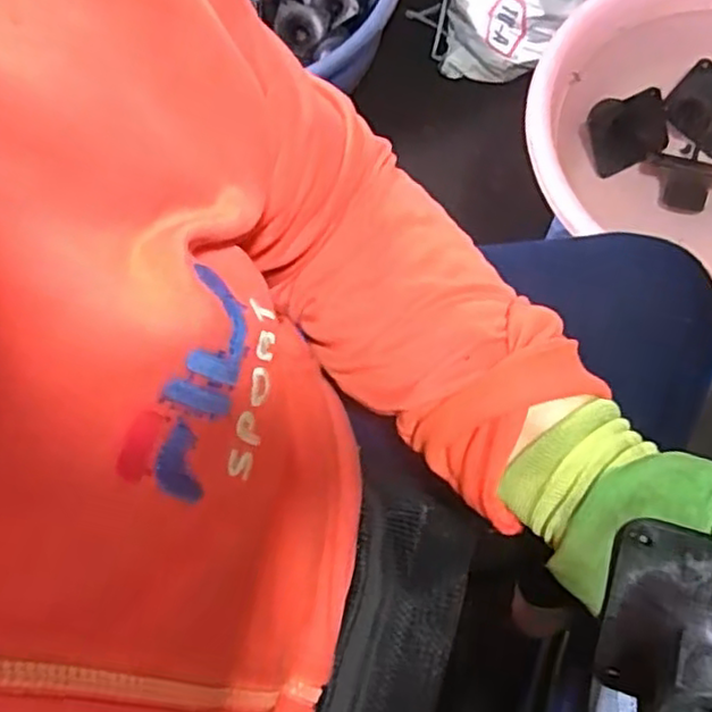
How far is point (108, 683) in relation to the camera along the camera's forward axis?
0.209 m

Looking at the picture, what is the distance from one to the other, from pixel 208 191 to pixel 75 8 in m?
0.064

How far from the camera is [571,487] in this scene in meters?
0.292

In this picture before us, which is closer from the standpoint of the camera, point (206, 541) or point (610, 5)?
point (206, 541)

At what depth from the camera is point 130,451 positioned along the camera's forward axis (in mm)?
209

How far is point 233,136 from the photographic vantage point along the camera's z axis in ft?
0.763

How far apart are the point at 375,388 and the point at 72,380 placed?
18.3cm

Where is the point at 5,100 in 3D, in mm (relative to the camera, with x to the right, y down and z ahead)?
(-75, -56, 172)

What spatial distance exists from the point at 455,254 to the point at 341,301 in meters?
0.059

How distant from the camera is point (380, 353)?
349 millimetres

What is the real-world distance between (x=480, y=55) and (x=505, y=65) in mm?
52

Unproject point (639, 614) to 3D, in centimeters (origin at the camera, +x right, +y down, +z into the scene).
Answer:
(11.1, 10.1, 27.4)

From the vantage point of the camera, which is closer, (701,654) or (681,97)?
(701,654)

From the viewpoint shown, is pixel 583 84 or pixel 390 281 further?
pixel 583 84

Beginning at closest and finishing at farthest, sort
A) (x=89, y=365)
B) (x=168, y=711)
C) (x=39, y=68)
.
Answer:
(x=39, y=68) → (x=89, y=365) → (x=168, y=711)

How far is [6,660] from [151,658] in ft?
0.144

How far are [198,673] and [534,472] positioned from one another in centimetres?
15.0

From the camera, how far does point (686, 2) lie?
763 mm

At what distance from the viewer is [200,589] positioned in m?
0.232

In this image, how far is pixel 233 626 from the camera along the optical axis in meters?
0.252

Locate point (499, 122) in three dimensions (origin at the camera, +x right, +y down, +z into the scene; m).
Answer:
(0.290, -0.466, 1.434)

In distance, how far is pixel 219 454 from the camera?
0.233 metres

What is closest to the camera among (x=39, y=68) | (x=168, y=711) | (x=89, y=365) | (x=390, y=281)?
(x=39, y=68)
